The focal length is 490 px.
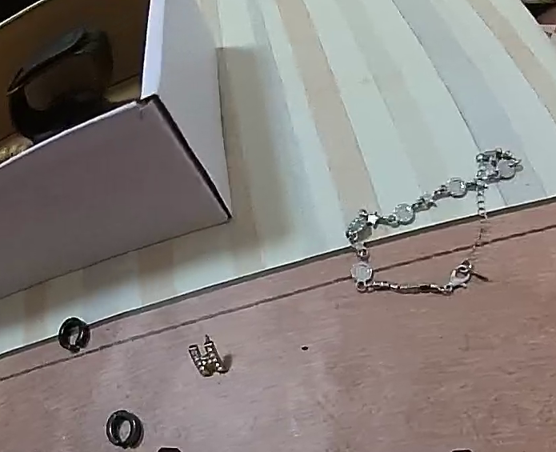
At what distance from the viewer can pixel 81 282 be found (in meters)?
0.199

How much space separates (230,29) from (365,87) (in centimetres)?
9.5

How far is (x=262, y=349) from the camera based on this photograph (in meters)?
0.164

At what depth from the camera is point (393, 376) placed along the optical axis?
148mm

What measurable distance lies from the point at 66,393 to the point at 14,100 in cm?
14.8

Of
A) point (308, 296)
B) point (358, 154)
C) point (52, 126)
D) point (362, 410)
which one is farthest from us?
point (52, 126)

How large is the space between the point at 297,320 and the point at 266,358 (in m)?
0.017

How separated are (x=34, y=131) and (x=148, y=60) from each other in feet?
0.439

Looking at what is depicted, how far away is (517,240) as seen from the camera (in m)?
0.161

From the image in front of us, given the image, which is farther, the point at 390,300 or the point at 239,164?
the point at 239,164

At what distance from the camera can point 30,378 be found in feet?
0.600

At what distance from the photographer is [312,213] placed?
0.187 m

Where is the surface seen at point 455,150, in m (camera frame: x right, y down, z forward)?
(0.069, -0.032, 0.187)

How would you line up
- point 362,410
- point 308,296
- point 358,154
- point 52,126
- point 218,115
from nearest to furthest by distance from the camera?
1. point 362,410
2. point 308,296
3. point 358,154
4. point 218,115
5. point 52,126

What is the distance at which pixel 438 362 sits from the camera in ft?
0.481

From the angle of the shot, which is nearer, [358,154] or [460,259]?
[460,259]

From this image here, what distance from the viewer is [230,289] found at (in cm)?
17.9

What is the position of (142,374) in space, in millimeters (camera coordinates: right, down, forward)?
(-51, 53, 170)

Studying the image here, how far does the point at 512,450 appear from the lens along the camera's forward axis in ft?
0.414

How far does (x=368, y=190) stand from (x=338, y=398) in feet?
0.261

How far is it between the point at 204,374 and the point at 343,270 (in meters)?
0.060

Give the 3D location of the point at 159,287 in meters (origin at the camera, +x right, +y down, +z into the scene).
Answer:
(-0.046, 0.023, 0.187)

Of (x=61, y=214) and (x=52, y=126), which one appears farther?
(x=52, y=126)
